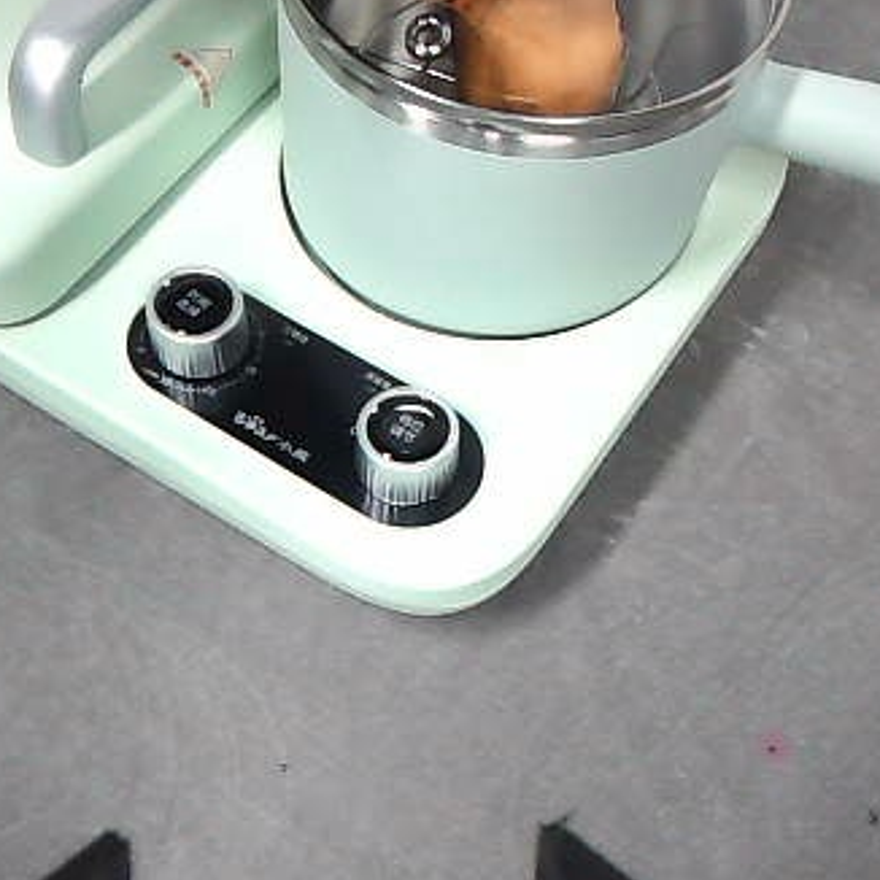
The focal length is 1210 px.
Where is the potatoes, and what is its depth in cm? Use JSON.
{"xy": [533, 25], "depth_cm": 36.8}
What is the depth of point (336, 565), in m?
0.389
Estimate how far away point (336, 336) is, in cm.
42.3
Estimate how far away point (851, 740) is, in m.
0.413
